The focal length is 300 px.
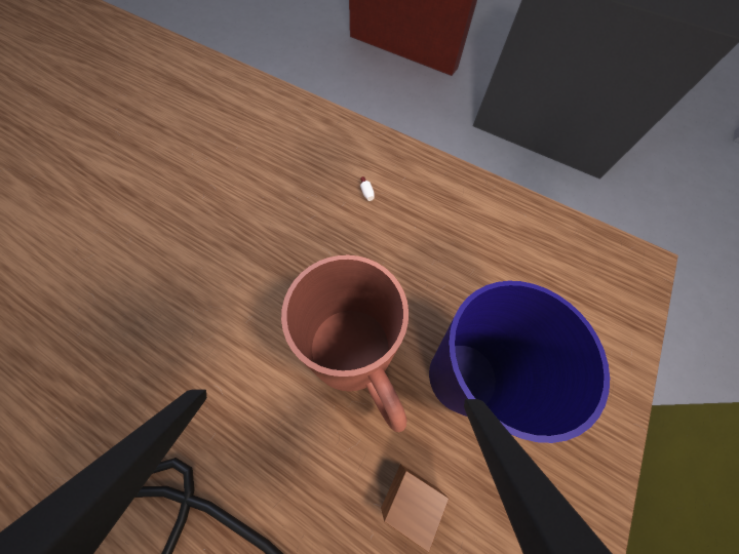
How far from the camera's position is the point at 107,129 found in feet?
1.213

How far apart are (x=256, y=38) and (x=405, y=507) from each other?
2.691 meters

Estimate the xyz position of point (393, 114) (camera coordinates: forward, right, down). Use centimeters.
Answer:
(175.5, 14.2, -96.0)

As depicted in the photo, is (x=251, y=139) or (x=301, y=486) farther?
(x=251, y=139)

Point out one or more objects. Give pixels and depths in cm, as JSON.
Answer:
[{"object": "block", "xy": [414, 507], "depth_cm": 19.2}, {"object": "plug", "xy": [366, 189], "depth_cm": 32.8}, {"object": "cup", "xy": [523, 362], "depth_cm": 21.8}, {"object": "mug", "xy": [349, 327], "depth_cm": 26.9}]

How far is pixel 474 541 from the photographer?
8.29 inches

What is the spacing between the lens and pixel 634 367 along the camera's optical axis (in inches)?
10.46

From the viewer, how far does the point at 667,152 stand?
1.691 metres

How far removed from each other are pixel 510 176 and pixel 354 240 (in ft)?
5.101

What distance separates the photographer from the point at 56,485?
217 mm

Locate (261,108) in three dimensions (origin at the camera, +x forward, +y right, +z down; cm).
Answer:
(39.5, -14.4, -22.4)

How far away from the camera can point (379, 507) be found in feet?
0.713

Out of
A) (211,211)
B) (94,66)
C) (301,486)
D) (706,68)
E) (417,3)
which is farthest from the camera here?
(417,3)

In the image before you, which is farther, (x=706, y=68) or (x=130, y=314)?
(x=706, y=68)

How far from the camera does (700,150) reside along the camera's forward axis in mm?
1706

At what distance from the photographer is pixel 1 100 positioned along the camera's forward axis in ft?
1.268

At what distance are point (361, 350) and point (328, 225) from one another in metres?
0.139

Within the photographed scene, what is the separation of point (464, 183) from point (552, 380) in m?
0.240
